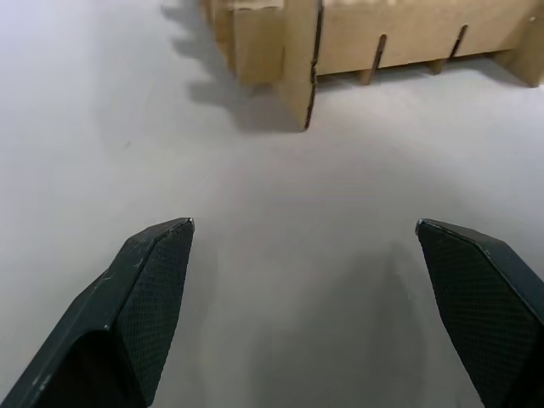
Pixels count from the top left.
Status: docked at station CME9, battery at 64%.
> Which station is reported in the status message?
The reported station is CME9.
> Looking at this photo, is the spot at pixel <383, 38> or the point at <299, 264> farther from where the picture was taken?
the spot at pixel <383, 38>
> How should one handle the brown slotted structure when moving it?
Gently, without crushing or bending it
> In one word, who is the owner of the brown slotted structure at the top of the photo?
Unknown
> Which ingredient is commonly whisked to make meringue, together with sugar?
Egg whites
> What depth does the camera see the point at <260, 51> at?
5.3 inches
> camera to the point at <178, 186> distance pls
4.5 inches
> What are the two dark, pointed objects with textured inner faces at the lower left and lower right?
The gripper's fingers
